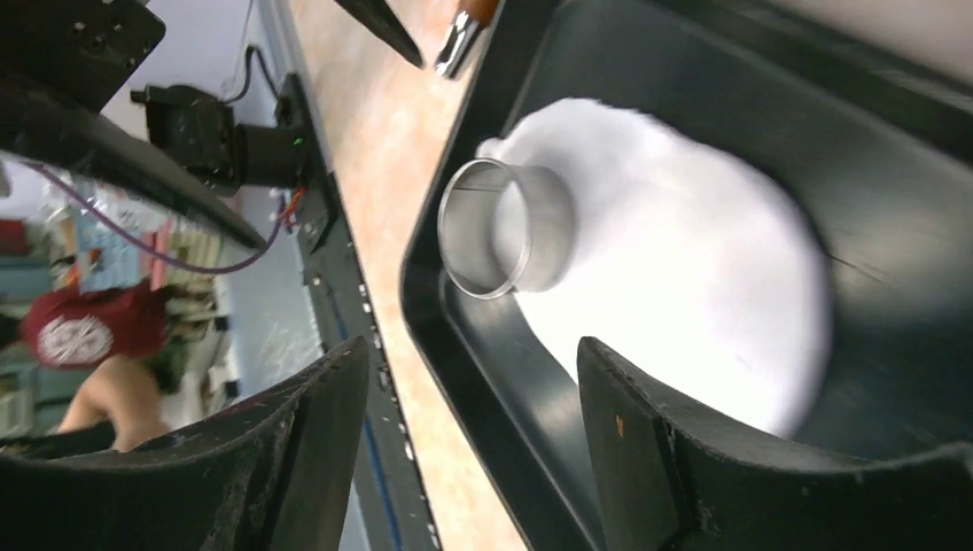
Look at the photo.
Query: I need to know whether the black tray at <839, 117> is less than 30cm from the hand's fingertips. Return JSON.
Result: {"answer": true}
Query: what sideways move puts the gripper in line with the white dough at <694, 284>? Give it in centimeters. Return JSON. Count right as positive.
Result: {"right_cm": 8.2}
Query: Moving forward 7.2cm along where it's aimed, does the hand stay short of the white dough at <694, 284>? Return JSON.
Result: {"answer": false}
